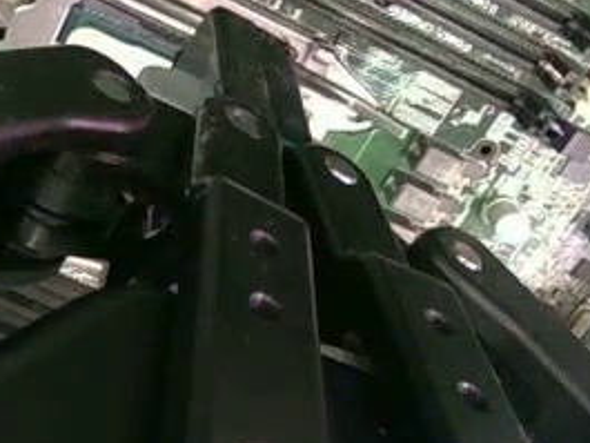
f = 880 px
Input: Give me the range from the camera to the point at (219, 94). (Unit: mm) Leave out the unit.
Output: 125
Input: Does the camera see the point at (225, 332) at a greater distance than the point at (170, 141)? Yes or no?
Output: No.
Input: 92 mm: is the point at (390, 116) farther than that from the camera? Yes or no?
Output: Yes.
